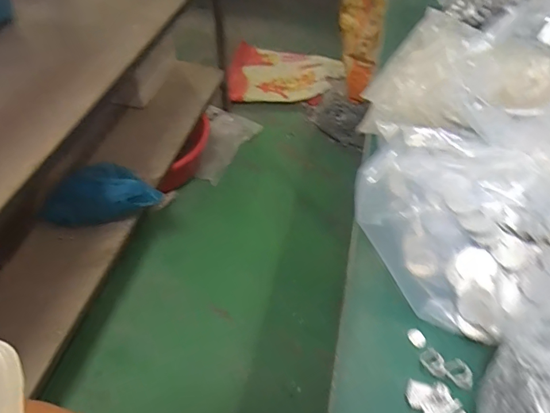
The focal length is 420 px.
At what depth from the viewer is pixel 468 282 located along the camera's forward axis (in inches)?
17.67

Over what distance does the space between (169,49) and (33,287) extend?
795mm

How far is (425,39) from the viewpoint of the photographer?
71.3 cm

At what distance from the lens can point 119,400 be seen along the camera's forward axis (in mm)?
1050

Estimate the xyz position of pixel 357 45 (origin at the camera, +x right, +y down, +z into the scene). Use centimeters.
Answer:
(28.8, -55.8, 145.6)

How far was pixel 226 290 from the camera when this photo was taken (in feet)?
4.063

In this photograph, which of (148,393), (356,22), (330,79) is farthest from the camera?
(330,79)

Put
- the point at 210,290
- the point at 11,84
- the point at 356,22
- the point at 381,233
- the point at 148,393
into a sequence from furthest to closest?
the point at 356,22 > the point at 210,290 > the point at 148,393 > the point at 11,84 > the point at 381,233

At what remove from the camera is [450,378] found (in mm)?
407

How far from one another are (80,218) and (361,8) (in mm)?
1083

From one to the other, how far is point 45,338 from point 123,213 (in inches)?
13.72

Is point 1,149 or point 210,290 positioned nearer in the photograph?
point 1,149

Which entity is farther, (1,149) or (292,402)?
(292,402)

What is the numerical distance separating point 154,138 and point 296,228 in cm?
54.8

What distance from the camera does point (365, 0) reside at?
1362mm

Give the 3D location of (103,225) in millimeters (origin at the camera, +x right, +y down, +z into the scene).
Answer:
(-448, 50, 1096)

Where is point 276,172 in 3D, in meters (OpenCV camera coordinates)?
(0.006, -0.113, 1.381)

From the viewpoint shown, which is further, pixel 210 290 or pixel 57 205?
pixel 210 290

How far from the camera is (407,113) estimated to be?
0.648 m

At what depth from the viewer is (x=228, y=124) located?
5.250ft

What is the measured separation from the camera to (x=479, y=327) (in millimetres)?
431

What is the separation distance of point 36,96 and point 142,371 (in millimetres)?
720

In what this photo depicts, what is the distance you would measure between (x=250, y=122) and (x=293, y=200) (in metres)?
0.471
